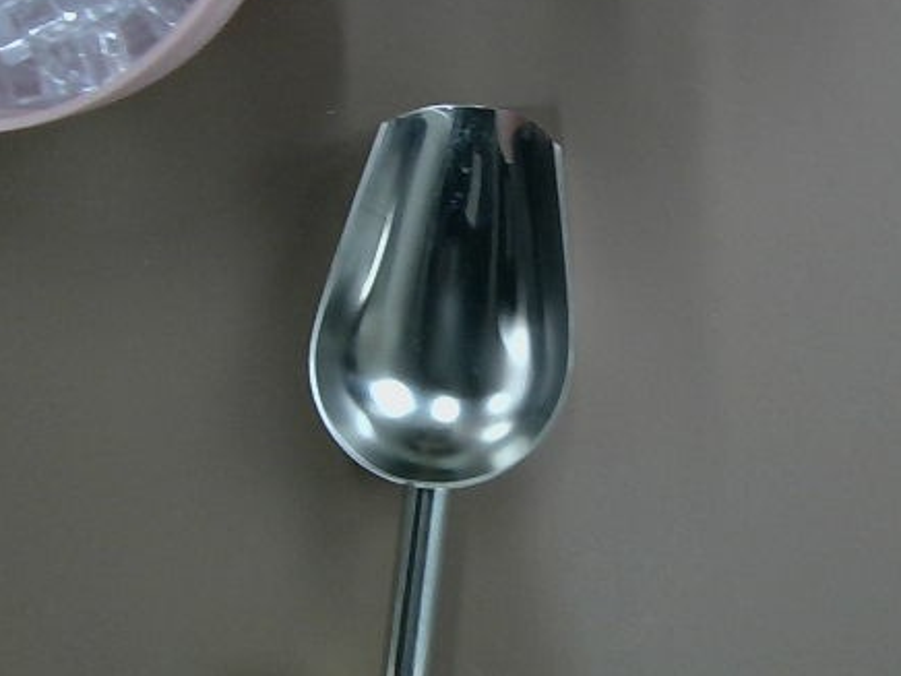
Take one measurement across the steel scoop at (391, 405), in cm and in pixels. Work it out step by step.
True size ≈ 8.6 cm
Opposite edges: (313, 381), (532, 449)
Size in the image = √((532 − 313)² + (449 − 381)²) = 229 px
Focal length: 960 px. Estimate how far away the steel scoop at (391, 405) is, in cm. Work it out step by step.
Depth = focal length × true size / size in the image = 960 × 8.6 / 229 = 36.1 cm
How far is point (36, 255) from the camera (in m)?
0.398
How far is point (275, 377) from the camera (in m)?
0.399
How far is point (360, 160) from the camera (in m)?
0.390
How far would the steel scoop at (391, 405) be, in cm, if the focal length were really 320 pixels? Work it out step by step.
Depth = focal length × true size / size in the image = 320 × 8.6 / 229 = 12.0 cm
